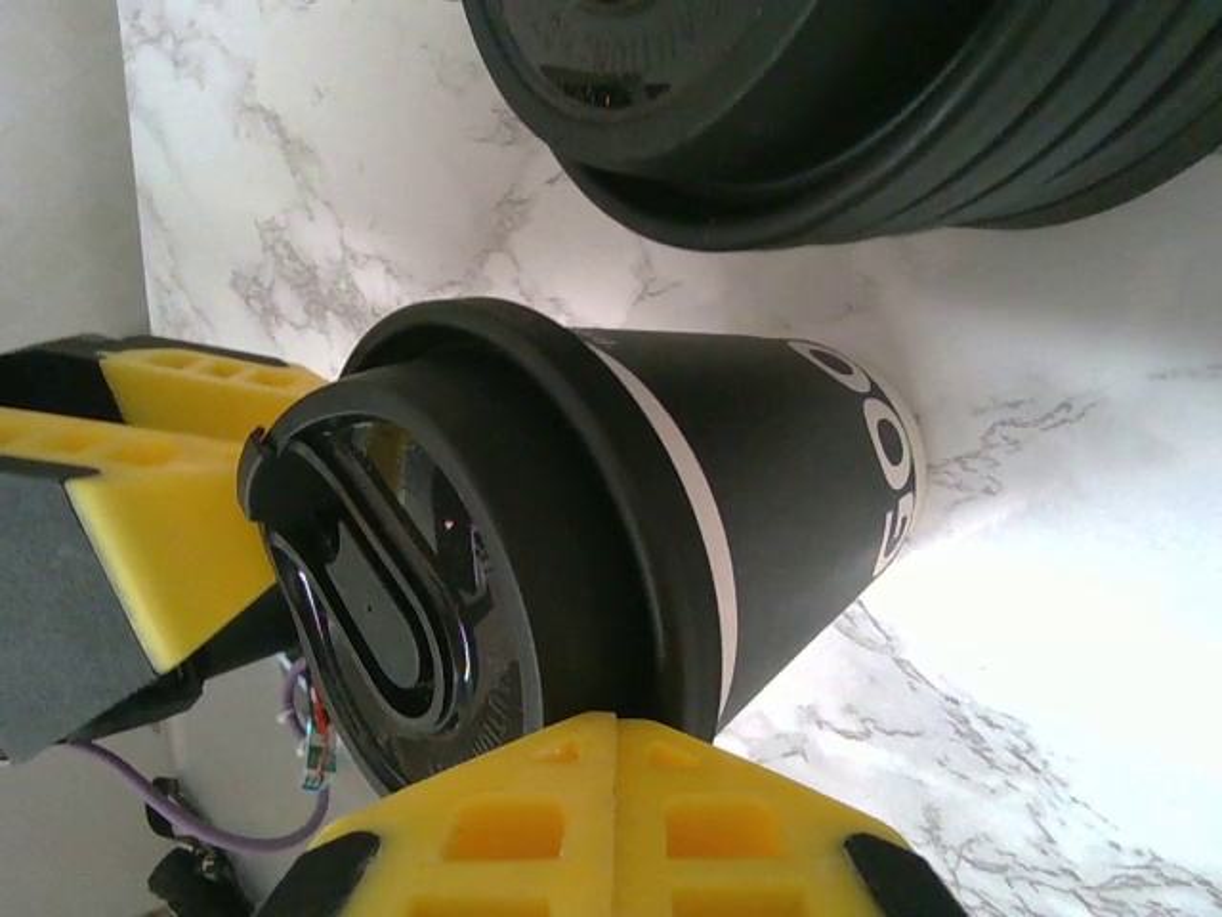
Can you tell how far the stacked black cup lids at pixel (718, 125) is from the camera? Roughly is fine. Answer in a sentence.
The distance from the camera to the stacked black cup lids at pixel (718, 125) comes out to 7 cm.
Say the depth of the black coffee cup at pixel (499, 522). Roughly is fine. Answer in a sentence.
The picture puts the black coffee cup at pixel (499, 522) at a depth of 9 cm.
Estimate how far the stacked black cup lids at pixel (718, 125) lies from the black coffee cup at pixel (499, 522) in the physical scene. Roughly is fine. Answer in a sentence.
As the crow flies, the black coffee cup at pixel (499, 522) to the stacked black cup lids at pixel (718, 125) is 5 cm.
